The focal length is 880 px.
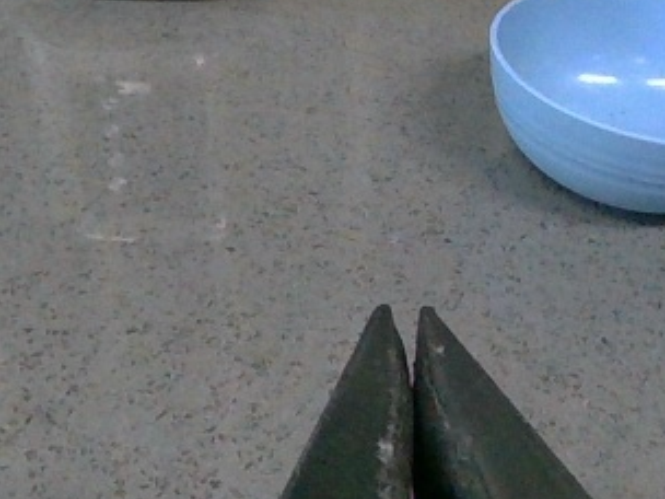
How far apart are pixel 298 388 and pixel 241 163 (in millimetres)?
124

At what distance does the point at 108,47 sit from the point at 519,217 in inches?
9.10

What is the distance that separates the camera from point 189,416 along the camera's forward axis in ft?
0.90

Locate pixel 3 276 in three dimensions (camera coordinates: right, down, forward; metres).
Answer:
(-0.118, 0.010, 0.313)

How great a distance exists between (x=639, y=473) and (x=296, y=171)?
178 mm

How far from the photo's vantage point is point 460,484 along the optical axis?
0.253 ft

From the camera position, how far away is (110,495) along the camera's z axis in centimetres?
25.1

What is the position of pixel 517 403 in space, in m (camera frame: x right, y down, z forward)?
(0.059, 0.048, 0.285)

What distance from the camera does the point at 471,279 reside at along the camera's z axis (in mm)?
328

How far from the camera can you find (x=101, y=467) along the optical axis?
0.846 feet

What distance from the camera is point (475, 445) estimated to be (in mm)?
78

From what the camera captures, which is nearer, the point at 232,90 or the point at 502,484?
the point at 502,484

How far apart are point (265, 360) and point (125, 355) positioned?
4.6 centimetres

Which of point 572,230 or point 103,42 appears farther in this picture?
point 103,42

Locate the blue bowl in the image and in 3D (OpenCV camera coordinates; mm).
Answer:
[659,93], at (153, -73, 407)

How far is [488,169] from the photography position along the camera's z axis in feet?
1.25

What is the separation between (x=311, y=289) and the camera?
31.8 centimetres

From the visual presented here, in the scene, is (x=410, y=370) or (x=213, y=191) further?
(x=213, y=191)
